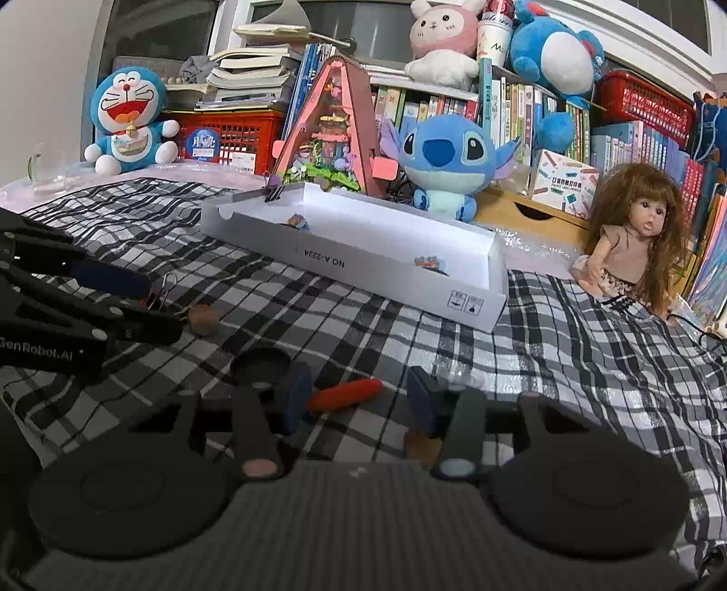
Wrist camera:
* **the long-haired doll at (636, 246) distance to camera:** 15.3 in.
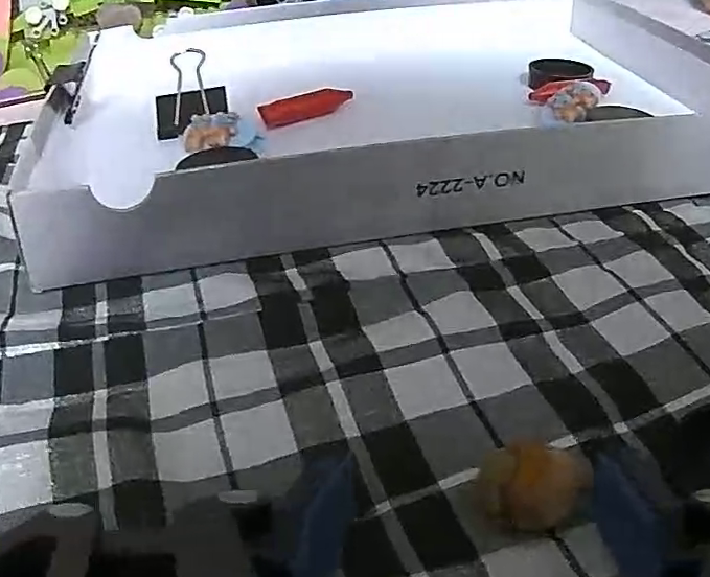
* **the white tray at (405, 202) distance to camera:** 9.8 in.
